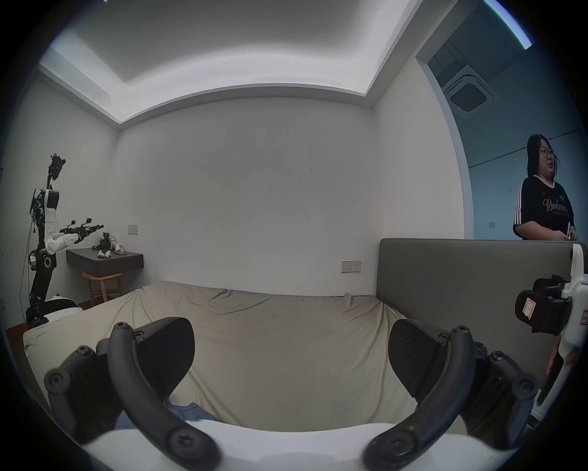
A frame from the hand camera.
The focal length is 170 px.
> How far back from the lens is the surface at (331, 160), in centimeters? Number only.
140.4
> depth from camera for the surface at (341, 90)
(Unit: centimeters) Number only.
125.1
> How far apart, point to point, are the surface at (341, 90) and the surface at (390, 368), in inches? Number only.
81.1
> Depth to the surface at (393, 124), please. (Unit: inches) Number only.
44.3
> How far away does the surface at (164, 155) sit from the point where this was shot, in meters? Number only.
1.339
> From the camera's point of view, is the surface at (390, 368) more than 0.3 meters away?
yes
